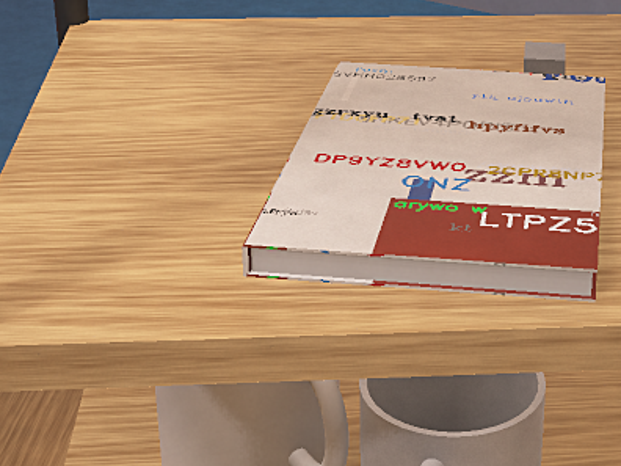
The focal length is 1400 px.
the book located at 441,184 z-depth: 50.4 cm.
depth reading for the block located at 544,58: 61.6 cm.
the spot at pixel 68,374 range from camera: 44.5 cm.
the spot at pixel 165,369 distance from viewpoint: 44.4 cm.
more remote of the spot at pixel 192,272 and the spot at pixel 226,41: The spot at pixel 226,41.
